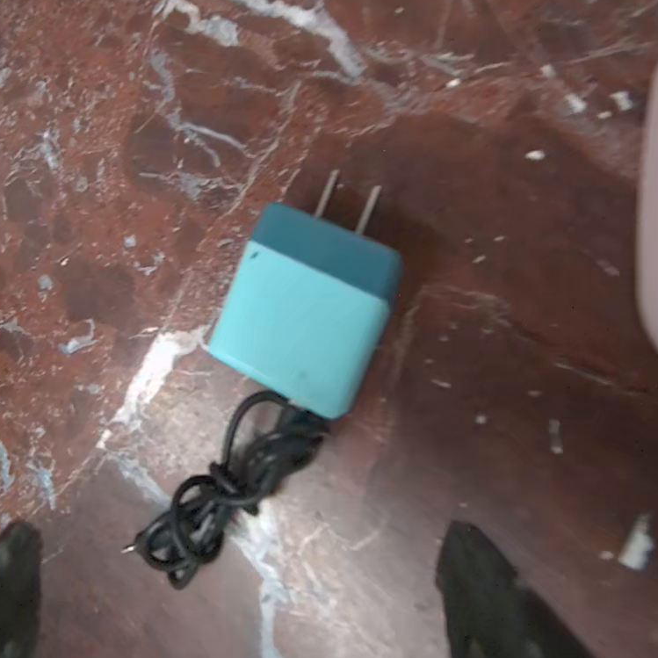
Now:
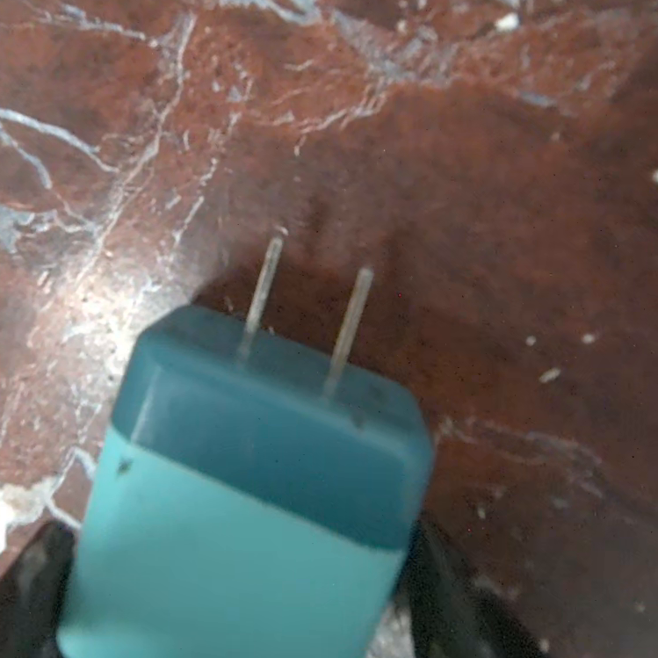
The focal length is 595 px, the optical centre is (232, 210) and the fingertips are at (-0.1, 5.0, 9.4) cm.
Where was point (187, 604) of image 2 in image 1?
[280, 325]
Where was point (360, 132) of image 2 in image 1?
[380, 135]
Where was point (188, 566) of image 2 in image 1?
[282, 306]
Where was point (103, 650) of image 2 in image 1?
[237, 351]
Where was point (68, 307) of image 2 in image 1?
[221, 229]
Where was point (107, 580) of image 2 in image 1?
[240, 309]
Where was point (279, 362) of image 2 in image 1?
[331, 223]
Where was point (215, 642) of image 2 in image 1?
[293, 342]
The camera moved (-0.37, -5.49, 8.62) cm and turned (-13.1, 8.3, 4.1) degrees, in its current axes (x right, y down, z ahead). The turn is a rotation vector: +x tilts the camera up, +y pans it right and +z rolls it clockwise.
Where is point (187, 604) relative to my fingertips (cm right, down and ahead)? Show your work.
Same point in image 1: (280, 325)
Lens distortion: small
Without the rotation = (280, 325) rotated by (13.1, -8.3, -4.1) degrees = (196, 187)
Parallax in y = 187 − 604 = -417 px
Pixels from centre = 187 − 210 = -23 px
Depth = (focal length × move down − pixels from centre × move ahead) ÷ parallax = (595 × (-5.49) − (-23) × 8.62) ÷ (-417) = (-3266.55 − (-198.26)) ÷ (-417) = -3068.29 ÷ (-417) = 7.4 cm
Right of the camera ≈ -0.5 cm
Down from the camera ≈ 4.6 cm
From the fingertips = (right, down, depth) − fingertips = (-0.5, 4.6, 7.4) − (-0.1, 5.0, 9.4) = (-0.4, -0.4, -2.0) cm
Between the fingers? maybe
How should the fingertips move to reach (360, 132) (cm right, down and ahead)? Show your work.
Same point in image 1: (380, 135)
Lens distortion: small
Without the rotation = (380, 135) rotated by (13.1, -8.3, -4.1) degrees = (286, -14)
Parallax in y = -14 − 132 = -146 px
Pixels from centre = -14 − 210 = -224 px
Depth = (focal length × move down − pixels from centre × move ahead) ÷ parallax = (595 × (-5.49) − (-224) × 8.62) ÷ (-146) = (-3266.55 − (-1930.88)) ÷ (-146) = -1335.67 ÷ (-146) = 9.1 cm
Right of the camera = (x − centre x) × depth ÷ focal length = (360 − 232) × 9.1 ÷ 595 = 2.0 cm
Down from the camera = (y − centre y) × depth ÷ focal length = (132 − 210) × 9.1 ÷ 595 = -1.2 cm
From the fingertips = (right, down, depth) − fingertips = (2.0, -1.2, 9.1) − (-0.1, 5.0, 9.4) = (2.1, -6.2, -0.3) cm
Between the fingers? no
